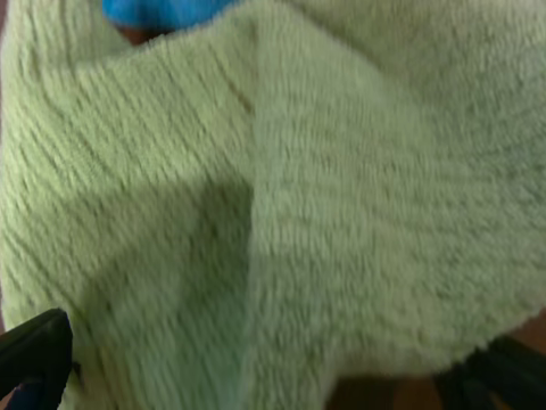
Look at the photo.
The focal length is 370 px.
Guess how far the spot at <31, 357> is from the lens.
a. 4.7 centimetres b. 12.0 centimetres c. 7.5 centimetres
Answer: c. 7.5 centimetres
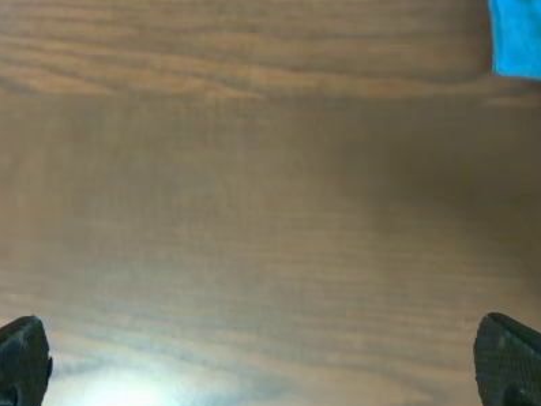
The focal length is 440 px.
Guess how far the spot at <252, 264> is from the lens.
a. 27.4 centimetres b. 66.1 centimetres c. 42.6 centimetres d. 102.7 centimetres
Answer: a. 27.4 centimetres
